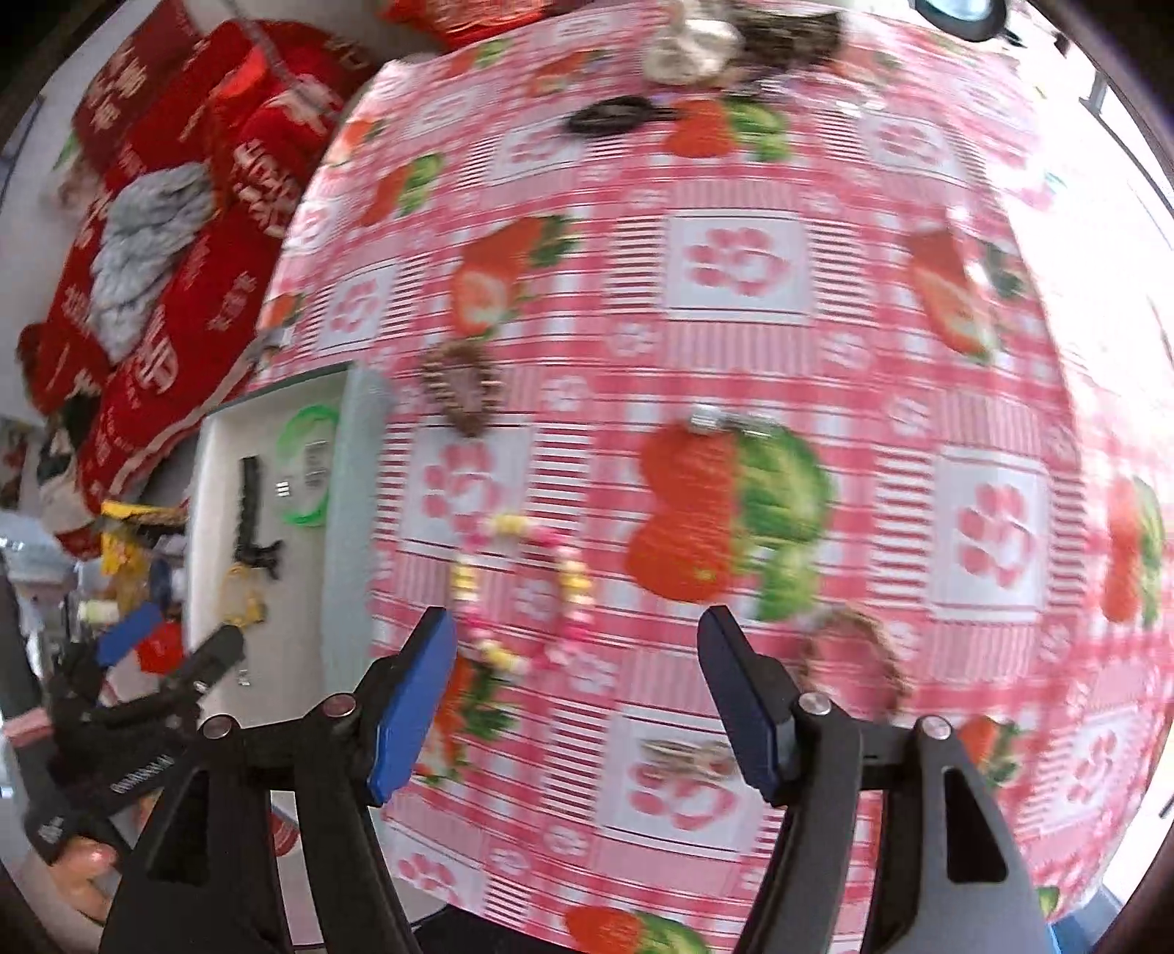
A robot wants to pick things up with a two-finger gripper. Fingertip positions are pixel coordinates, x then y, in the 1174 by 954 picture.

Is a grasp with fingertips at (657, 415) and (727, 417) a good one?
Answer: No

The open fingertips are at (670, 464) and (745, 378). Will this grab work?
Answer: No

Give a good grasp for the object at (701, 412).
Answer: [[705, 385], [710, 457]]

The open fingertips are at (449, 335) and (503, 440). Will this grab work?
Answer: Yes

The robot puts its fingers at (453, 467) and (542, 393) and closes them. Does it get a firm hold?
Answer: No

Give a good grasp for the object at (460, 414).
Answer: [[430, 419], [515, 350]]

